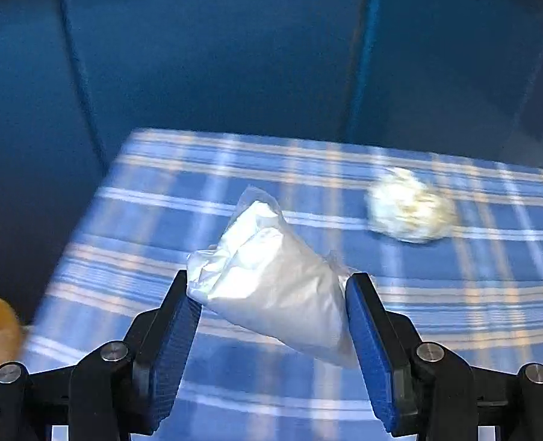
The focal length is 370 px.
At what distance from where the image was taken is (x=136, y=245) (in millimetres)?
285

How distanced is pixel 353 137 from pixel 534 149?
641mm

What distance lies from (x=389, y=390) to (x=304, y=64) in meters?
0.476

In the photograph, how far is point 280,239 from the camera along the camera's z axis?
110mm

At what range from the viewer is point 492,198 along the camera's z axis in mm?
328

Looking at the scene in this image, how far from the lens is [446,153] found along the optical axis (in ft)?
2.337

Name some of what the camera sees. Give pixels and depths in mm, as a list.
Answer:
- white plastic bag (278,289): 104 mm
- crumpled paper ball (408,206): 263 mm
- checked tablecloth (495,314): 245 mm

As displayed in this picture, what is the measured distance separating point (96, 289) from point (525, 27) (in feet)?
2.563

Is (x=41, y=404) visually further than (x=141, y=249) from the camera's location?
No

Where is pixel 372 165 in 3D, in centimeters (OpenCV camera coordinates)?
(10.0, -5.4, 35.5)

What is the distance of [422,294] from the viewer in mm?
260

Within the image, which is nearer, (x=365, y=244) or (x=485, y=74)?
(x=365, y=244)

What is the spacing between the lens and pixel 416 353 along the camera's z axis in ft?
0.262

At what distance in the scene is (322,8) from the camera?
0.419 metres

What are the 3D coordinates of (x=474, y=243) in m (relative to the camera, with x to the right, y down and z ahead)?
(0.177, 0.024, 0.291)

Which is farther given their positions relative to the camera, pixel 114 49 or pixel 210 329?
pixel 114 49

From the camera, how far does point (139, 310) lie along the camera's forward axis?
247 mm

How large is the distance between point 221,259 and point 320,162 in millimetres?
263
